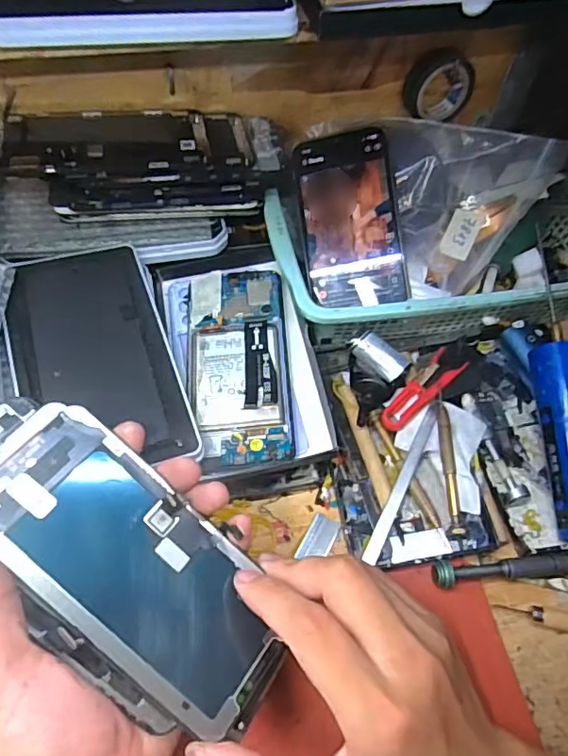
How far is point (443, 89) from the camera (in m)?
0.444
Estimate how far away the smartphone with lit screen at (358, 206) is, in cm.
42.5
